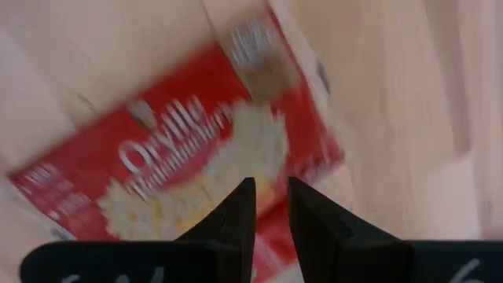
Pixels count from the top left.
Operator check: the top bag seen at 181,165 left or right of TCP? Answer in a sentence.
Measured against the claw, the top bag seen at 181,165 lies left.

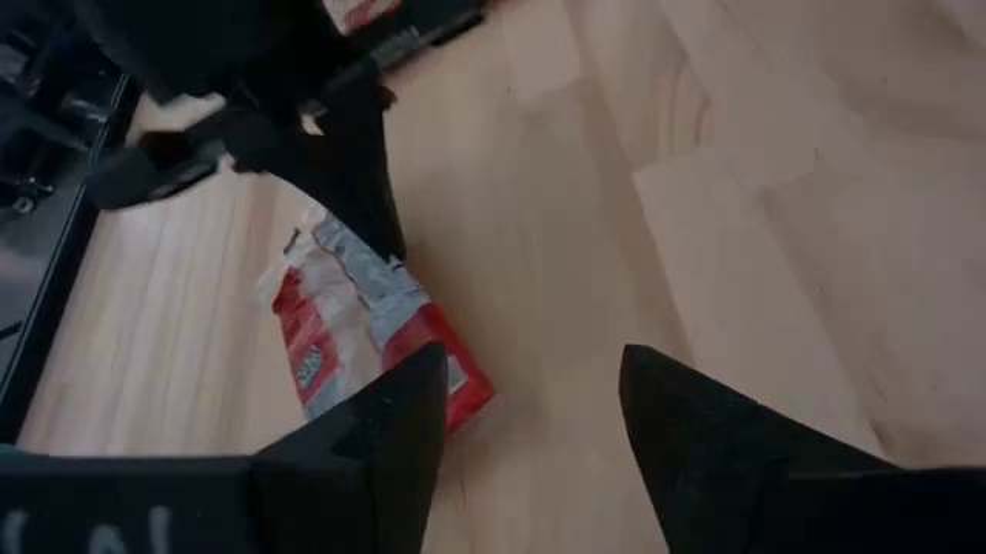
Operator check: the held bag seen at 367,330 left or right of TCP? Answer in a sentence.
Measured against the claw, the held bag seen at 367,330 lies left.

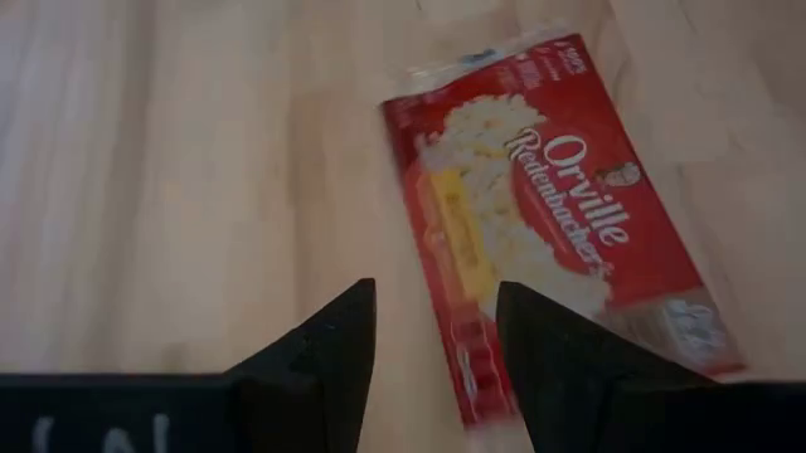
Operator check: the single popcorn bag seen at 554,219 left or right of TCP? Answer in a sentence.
Measured against the claw, the single popcorn bag seen at 554,219 lies right.

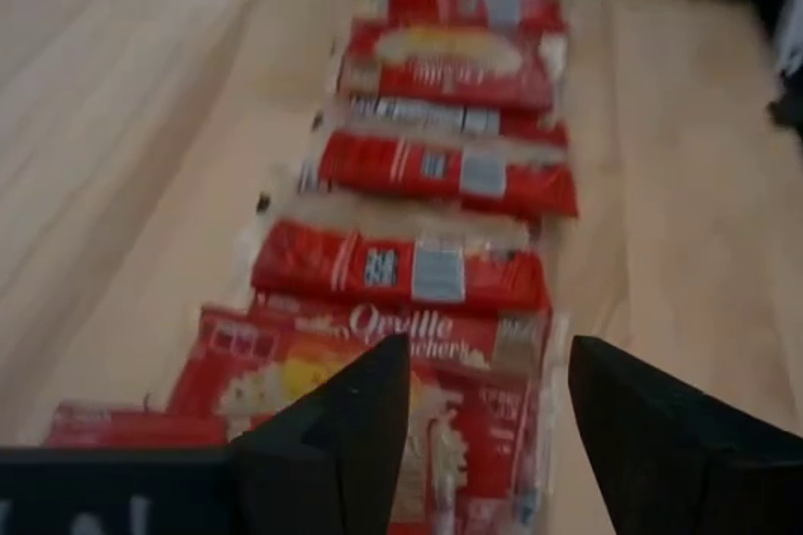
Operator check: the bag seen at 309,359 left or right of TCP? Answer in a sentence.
Measured against the claw, the bag seen at 309,359 lies left.

